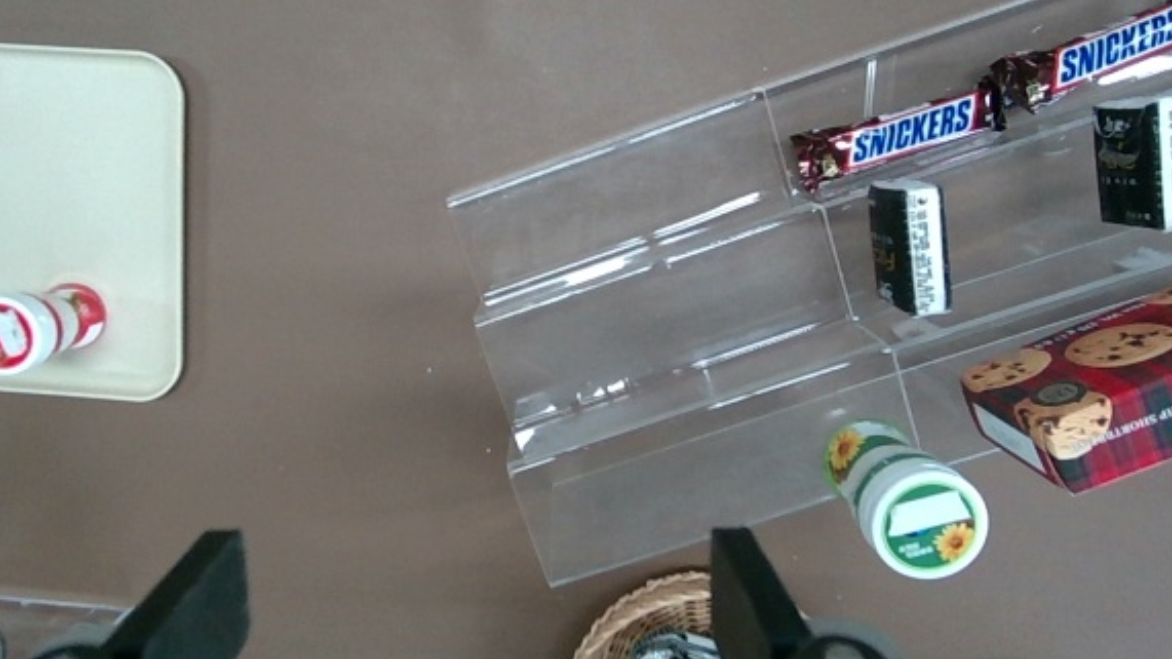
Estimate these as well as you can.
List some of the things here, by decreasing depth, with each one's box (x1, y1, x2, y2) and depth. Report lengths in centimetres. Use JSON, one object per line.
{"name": "chocolate candy bar", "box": [790, 90, 1004, 191], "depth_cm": 50.5}
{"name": "chocolate candy bar", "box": [868, 181, 952, 316], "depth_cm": 44.9}
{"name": "white round container", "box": [825, 421, 989, 579], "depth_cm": 34.6}

